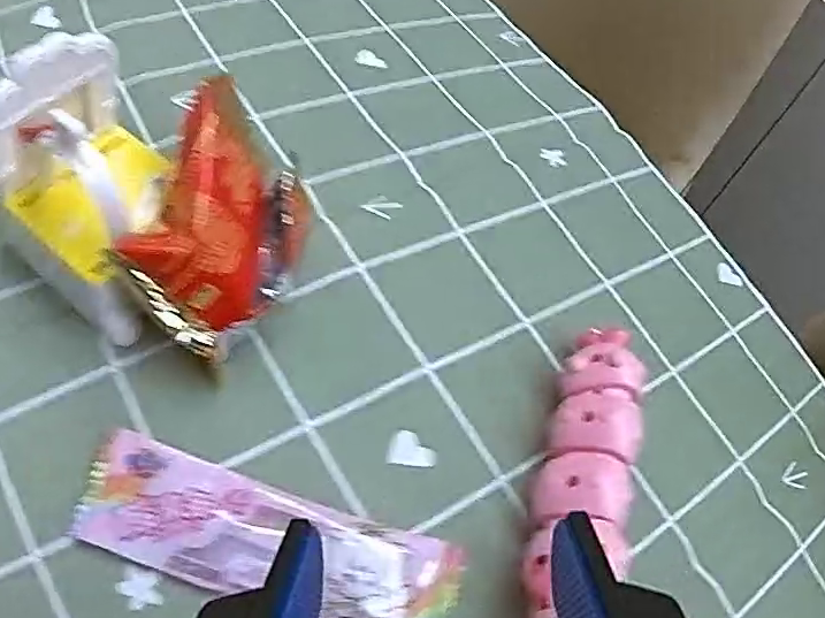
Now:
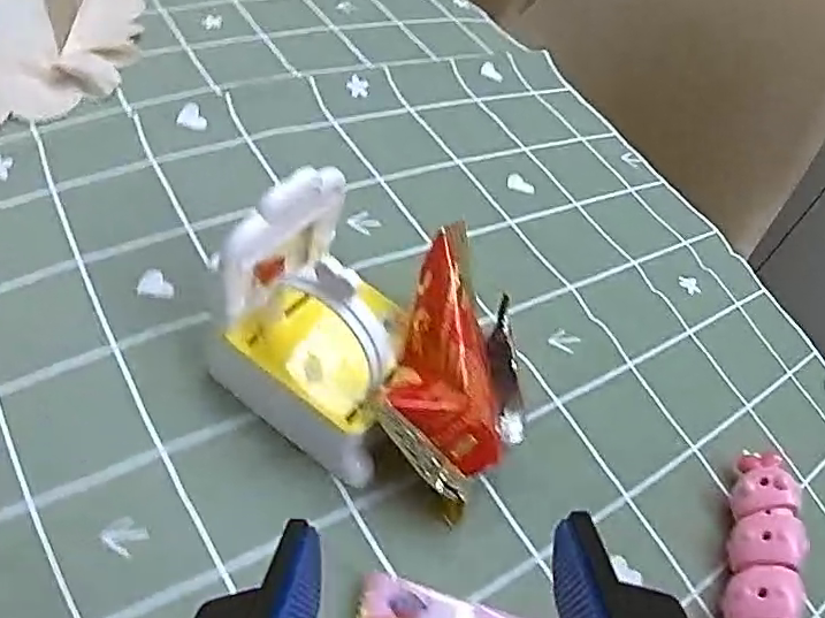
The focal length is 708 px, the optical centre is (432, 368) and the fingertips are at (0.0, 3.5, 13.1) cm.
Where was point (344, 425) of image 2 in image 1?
[89, 275]
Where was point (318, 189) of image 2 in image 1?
[73, 51]
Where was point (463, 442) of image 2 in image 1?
[202, 291]
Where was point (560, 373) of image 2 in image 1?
[370, 238]
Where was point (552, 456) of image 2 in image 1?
[342, 321]
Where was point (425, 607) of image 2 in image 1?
[164, 465]
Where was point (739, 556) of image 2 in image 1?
[557, 440]
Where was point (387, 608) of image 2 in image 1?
[125, 464]
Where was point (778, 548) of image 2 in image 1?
[600, 432]
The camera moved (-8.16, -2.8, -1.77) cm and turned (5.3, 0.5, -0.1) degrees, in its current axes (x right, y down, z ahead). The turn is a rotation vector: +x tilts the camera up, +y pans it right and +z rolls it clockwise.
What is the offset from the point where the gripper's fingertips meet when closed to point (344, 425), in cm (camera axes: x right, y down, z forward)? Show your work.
In image 1: (89, 275)
Lens distortion: too large to triangulate
Depth ~ 22.3 cm
Right of the camera = (x - centre x) * depth / focal length = (344 - 432) * 22.3 / 708 = -2.8 cm
Down from the camera = (y - centre y) * depth / focal length = (425 - 368) * 22.3 / 708 = 1.8 cm
Offset = (right, down, depth) - fingertips = (-2.8, 1.8, 22.3) - (0.0, 3.5, 13.1) = (-2.8, -1.7, 9.2) cm
Is that point where the fingertips would close? no
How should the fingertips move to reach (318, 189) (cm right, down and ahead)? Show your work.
In image 1: (73, 51)
Lens distortion: too large to triangulate
Depth ~ 21.6 cm
Right of the camera ~ -3.6 cm
Down from the camera ~ -5.7 cm
Offset = (right, down, depth) - fingertips = (-3.6, -5.7, 21.6) - (0.0, 3.5, 13.1) = (-3.6, -9.2, 8.5) cm
Is that point where the fingertips would close? no
